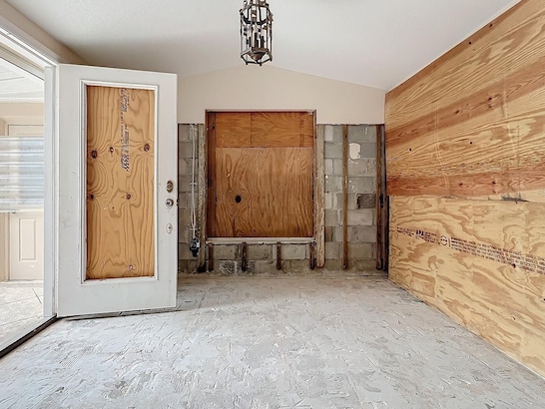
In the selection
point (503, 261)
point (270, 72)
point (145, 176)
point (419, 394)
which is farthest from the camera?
point (270, 72)

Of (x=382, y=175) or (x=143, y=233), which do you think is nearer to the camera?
(x=143, y=233)

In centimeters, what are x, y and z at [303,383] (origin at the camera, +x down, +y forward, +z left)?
(92, 177, -16)

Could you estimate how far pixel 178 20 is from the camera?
2.64m

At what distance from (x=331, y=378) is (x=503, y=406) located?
78 centimetres

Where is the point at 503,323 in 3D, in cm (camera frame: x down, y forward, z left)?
(73, 215, -141)

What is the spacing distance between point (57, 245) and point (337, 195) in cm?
290

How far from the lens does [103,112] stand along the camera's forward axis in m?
2.64

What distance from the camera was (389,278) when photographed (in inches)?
151

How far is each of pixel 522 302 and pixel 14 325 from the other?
3.47 meters

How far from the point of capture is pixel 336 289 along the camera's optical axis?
11.4ft

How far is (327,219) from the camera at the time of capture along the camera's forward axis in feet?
13.3

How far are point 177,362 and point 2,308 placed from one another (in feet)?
6.63

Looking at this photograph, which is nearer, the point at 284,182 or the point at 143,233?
the point at 143,233

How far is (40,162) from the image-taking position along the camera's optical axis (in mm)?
3750

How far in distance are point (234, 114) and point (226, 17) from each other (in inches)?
54.5

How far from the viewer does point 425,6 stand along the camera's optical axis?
7.44ft

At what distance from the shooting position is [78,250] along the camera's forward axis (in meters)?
2.57

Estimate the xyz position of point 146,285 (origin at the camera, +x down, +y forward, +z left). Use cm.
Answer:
(67, 275, 105)

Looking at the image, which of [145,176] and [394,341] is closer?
[394,341]

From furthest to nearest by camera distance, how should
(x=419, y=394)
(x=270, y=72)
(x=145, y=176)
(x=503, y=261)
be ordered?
(x=270, y=72) → (x=145, y=176) → (x=503, y=261) → (x=419, y=394)

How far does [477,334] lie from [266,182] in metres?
2.54

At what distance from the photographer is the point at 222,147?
4.05 meters
